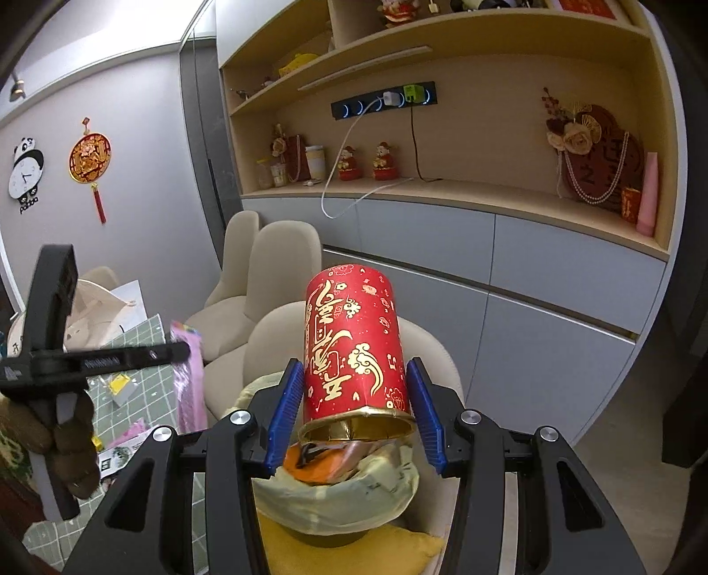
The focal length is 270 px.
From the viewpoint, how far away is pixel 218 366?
97.2cm

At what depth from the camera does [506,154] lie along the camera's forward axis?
25.53 inches

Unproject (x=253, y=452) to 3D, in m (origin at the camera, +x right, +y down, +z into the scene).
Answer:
(-0.029, 0.044, 0.065)

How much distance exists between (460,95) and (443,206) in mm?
441

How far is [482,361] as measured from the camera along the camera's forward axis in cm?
71.0

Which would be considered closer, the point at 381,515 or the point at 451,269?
the point at 381,515

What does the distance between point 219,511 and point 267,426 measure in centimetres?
3.5

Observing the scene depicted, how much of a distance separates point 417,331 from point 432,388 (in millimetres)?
255

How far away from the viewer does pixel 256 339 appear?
0.435 m

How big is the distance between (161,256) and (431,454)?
7.554 ft

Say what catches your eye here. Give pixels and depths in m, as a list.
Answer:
- pink wrapper [188, 376]: 0.201 m

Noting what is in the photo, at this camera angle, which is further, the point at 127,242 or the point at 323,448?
the point at 127,242

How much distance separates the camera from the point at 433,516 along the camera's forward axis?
1.077ft

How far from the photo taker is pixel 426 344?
33.3 cm

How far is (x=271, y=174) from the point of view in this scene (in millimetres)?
1241

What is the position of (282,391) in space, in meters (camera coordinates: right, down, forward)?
(-0.026, 0.035, 0.094)

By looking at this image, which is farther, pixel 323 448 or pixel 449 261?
pixel 449 261

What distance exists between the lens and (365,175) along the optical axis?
105.2 cm
